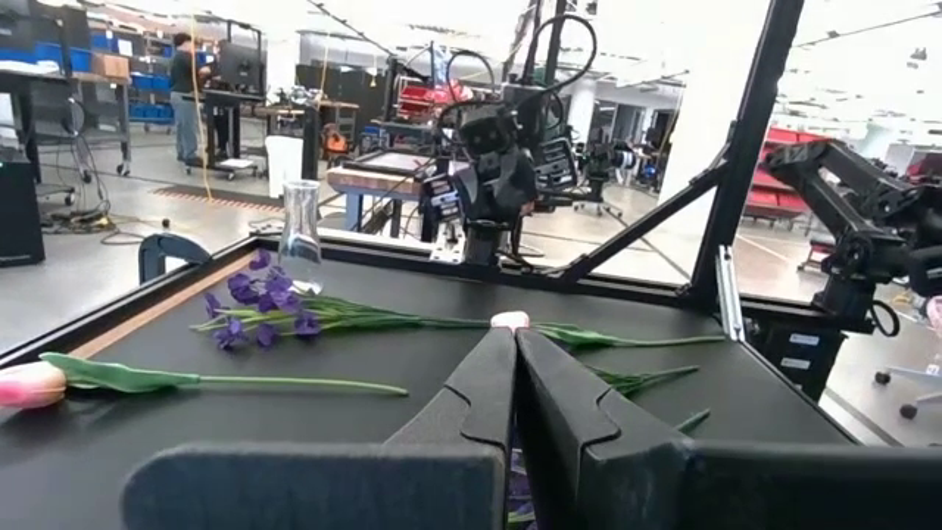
**Would lifting the green leaf at <90, 374> straight up in the picture leave it on the right side of the image?**
no

**Suppose a robot must pull the green leaf at <90, 374>, not push it, so it lines up with the image centre. Which side of the green leaf at <90, 374> should the gripper hold, left or right?**
right

